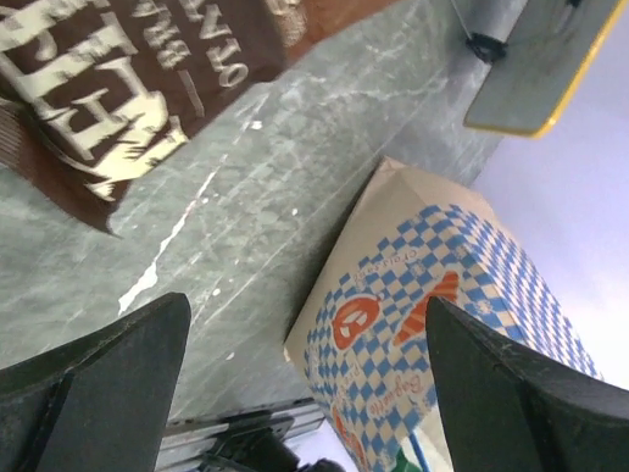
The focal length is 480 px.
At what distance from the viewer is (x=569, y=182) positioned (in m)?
0.842

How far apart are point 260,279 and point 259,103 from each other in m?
0.175

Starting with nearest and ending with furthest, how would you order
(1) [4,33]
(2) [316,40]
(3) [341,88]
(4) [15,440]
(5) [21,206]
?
(4) [15,440], (1) [4,33], (5) [21,206], (2) [316,40], (3) [341,88]

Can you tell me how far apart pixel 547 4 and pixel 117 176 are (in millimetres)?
429

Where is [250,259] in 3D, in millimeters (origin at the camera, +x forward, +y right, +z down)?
(400, -53, 19)

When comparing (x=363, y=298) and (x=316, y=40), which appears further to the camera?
(x=363, y=298)

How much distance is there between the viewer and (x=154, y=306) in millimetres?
126

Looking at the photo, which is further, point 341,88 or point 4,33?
point 341,88

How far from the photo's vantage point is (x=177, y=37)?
18.8 centimetres

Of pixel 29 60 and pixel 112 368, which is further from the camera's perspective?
pixel 29 60

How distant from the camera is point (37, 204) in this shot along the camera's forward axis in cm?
22.6

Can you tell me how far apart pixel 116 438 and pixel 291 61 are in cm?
20.7

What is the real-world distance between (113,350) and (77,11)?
4.56 inches

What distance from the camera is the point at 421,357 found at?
363 mm

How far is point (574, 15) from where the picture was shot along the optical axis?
0.378 meters

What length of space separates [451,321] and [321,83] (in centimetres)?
26.7

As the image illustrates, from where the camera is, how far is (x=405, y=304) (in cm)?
39.3

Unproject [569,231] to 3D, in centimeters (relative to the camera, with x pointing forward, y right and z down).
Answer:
(82.4, 44.9, -0.9)

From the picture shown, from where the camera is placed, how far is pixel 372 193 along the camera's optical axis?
47.6 cm

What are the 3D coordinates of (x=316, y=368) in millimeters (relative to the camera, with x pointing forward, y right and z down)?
(461, 2, 129)

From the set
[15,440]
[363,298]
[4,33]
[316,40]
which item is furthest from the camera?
[363,298]

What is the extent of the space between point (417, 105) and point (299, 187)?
181 millimetres

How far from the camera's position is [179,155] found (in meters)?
0.278
